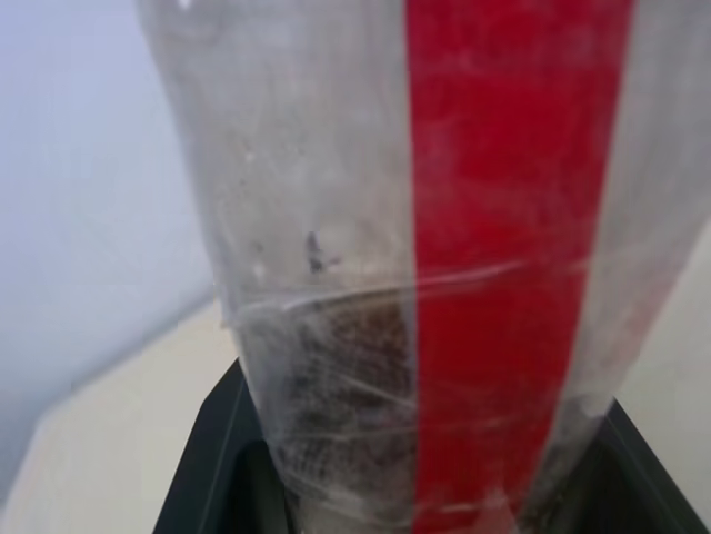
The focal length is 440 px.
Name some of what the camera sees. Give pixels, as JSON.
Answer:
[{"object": "drink", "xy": [346, 389]}]

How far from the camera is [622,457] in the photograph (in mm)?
66

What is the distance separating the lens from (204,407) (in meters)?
0.073

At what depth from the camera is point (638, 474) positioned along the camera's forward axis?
63mm

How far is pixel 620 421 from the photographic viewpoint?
7.0 cm

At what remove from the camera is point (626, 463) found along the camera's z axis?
6.5 centimetres

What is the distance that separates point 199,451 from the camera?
2.51 inches

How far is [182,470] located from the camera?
62mm
